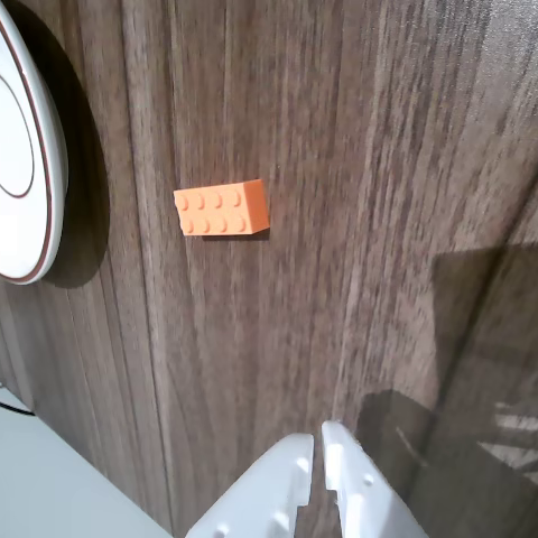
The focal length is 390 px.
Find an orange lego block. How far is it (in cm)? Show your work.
Location: (222, 210)
Edge pixels: (218, 187), (225, 234)
Apparent span = √((225 - 218)² + (234 - 187)²) = 48 px
True span ≈ 1.7 cm
Depth = focal length · true span / apparent span = 390 · 1.7 / 48 = 13.8 cm
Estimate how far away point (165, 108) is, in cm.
15.5
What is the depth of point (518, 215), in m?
0.10
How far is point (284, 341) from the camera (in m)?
0.16
